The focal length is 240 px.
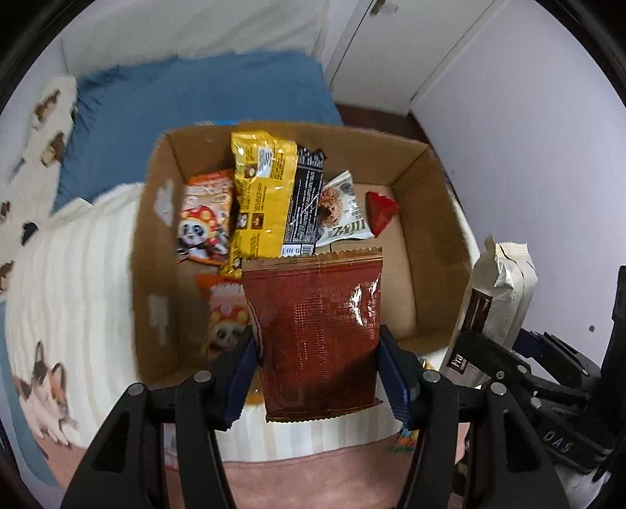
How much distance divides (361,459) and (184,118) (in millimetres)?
1094

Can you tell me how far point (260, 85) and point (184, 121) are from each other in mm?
372

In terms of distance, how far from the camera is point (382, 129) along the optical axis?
1.642m

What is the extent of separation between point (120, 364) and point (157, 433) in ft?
0.827

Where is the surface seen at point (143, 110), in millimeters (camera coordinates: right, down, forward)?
(-687, -621, 625)

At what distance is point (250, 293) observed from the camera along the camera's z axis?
9.2 centimetres

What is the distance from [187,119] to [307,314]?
94.0 centimetres

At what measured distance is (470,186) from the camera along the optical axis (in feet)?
4.567

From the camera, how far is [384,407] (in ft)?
0.972

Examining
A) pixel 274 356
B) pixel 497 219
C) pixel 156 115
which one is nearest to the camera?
pixel 274 356

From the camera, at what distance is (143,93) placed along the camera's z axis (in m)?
0.632

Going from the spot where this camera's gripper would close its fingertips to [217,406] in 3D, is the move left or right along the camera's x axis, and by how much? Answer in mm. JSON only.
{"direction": "left", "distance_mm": 30}

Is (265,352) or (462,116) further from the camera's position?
(462,116)

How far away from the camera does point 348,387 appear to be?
0.098 m

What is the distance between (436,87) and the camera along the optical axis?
1.350 meters

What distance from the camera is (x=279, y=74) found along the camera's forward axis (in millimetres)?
852

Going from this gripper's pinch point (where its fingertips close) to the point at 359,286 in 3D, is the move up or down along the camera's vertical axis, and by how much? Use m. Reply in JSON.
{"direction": "up", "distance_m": 0.027}

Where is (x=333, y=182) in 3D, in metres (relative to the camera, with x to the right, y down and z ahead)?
(0.024, -0.102, 0.285)

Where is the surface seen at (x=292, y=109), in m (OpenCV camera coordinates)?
(-0.088, -0.621, 0.812)

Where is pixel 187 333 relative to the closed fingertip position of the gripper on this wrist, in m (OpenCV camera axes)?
(-0.135, 0.038, 0.091)

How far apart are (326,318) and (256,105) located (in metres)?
0.968

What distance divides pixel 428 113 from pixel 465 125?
397 mm

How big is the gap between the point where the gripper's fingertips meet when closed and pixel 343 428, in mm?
246

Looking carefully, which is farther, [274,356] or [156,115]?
[156,115]

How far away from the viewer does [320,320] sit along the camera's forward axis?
0.311 feet

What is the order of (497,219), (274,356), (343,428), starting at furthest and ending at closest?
(497,219)
(343,428)
(274,356)

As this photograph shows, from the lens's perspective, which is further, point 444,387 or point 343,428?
point 343,428
